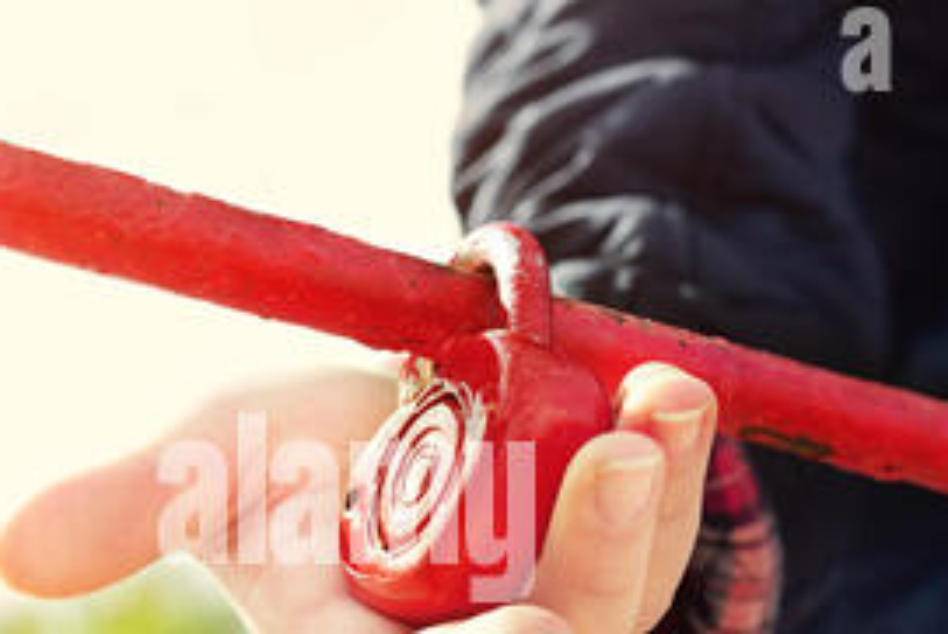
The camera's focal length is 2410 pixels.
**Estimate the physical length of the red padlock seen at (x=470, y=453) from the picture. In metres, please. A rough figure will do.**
Best guess, 0.07m.

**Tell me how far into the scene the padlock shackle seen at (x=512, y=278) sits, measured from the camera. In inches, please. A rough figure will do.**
18in from the camera.

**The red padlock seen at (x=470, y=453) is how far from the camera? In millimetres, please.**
Its depth is about 452mm.

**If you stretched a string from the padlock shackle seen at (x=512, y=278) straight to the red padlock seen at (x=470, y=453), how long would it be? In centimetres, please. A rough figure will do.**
My estimate is 4cm.

